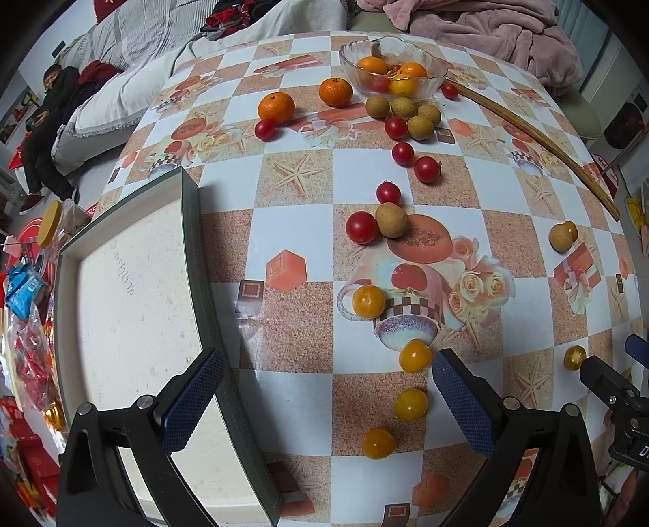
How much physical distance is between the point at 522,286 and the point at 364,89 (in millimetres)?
253

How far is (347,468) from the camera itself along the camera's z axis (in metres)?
0.137

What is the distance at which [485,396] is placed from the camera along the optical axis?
0.218 ft

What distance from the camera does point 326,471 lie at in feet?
0.450

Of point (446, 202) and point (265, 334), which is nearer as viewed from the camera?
point (265, 334)

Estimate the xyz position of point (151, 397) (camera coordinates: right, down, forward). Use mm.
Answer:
(-62, 42, 64)

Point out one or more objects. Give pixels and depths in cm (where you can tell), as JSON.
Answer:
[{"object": "wooden stick", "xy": [541, 140]}, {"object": "glass bowl", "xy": [353, 61]}, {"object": "longan", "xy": [392, 220], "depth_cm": 16.4}, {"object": "table", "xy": [292, 227], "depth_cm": 19.0}, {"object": "red tomato", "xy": [362, 227], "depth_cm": 16.6}, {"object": "tray", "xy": [203, 284], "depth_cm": 16.7}]

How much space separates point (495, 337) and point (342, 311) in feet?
0.396

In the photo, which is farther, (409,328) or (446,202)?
(446,202)

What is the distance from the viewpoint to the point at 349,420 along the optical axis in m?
0.148

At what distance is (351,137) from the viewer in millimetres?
215

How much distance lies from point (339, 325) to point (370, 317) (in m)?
0.023

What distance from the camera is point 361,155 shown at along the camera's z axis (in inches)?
8.15

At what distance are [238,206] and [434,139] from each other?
0.202 m

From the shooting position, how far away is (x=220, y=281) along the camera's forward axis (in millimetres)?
181

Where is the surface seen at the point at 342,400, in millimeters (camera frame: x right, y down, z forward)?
(11, 82, 152)

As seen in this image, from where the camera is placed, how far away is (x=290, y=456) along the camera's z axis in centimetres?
14.2

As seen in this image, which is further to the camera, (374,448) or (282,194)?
(282,194)
